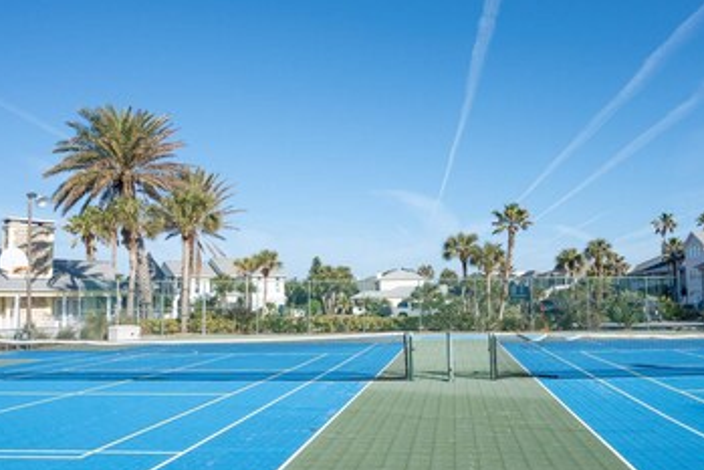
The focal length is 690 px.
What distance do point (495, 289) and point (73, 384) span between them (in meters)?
23.3

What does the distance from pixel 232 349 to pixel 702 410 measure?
929 inches

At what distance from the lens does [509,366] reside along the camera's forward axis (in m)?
22.1

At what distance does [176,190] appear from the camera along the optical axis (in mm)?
44704

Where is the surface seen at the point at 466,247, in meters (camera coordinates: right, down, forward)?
(10.95, 1.20, 64.11)

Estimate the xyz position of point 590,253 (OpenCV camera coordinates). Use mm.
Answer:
(24581, 1918, 68437)

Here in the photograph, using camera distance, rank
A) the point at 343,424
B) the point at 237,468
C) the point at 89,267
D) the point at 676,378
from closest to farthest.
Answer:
the point at 237,468, the point at 343,424, the point at 676,378, the point at 89,267

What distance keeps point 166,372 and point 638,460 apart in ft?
53.7

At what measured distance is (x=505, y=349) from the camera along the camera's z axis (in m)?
28.9

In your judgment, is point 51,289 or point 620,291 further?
point 51,289

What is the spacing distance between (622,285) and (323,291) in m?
17.0

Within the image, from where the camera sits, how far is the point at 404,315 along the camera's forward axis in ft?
132

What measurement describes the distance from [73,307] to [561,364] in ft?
105

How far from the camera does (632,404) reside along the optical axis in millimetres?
13795

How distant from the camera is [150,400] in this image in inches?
635

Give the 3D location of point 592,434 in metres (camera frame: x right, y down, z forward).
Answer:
(3.97, 3.32, 10.90)

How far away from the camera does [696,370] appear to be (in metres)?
19.5

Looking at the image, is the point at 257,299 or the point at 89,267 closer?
the point at 257,299

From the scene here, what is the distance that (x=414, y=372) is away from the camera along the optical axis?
2039 cm

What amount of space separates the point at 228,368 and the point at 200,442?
41.9 feet

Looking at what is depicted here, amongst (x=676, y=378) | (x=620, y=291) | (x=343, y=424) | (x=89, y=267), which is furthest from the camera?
(x=89, y=267)

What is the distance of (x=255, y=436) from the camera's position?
1155 cm

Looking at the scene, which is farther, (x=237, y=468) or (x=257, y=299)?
(x=257, y=299)
